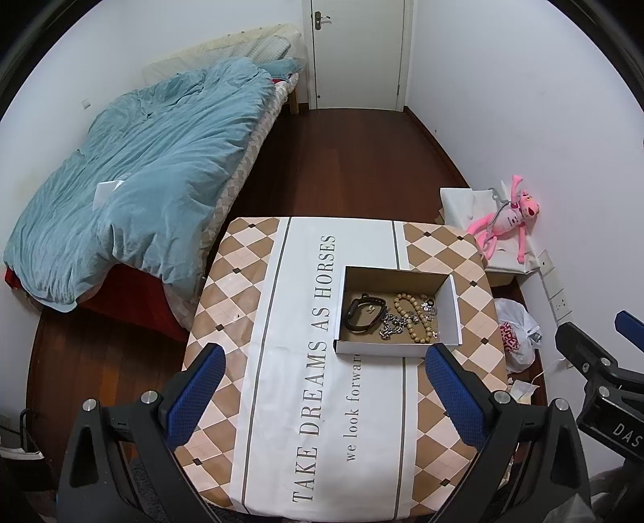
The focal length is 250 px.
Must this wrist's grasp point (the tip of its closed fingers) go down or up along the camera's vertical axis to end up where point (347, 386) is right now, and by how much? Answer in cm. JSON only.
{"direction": "down", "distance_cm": 13.4}

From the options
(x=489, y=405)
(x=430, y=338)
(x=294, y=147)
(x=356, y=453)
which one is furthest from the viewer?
(x=294, y=147)

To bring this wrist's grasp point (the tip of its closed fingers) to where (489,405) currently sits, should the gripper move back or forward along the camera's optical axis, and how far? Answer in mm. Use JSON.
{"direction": "back", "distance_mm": 69}

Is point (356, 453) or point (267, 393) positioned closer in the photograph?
point (356, 453)

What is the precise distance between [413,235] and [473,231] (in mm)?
501

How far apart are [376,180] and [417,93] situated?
1192 mm

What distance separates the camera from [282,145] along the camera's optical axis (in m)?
1.606

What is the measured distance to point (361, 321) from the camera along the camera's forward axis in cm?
39.8

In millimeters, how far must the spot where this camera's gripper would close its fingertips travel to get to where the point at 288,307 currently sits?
294

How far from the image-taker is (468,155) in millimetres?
1121

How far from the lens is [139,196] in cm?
37.9

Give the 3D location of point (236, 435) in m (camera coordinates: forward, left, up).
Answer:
(0.297, 0.131, -0.244)

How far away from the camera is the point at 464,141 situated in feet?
3.727

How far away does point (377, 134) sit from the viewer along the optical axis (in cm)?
168.6

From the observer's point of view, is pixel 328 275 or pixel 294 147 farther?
pixel 294 147

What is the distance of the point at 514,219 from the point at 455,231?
49.3cm

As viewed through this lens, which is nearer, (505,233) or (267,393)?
(267,393)

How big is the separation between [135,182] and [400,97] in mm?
2414

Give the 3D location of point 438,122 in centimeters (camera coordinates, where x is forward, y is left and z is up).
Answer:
(141.2, -83.1, 109.3)

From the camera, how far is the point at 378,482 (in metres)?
0.254

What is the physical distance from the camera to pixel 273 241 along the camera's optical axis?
500 millimetres

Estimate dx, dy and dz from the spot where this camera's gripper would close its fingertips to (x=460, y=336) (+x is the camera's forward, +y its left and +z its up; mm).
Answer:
(174, -194, -55)

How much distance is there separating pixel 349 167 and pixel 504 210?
0.943 meters

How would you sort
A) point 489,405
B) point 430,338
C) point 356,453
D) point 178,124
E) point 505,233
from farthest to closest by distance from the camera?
point 505,233 > point 178,124 > point 430,338 > point 356,453 > point 489,405

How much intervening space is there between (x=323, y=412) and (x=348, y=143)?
5.586ft

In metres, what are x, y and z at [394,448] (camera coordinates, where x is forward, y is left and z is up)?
(0.283, -0.103, -0.255)

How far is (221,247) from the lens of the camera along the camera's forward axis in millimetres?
497
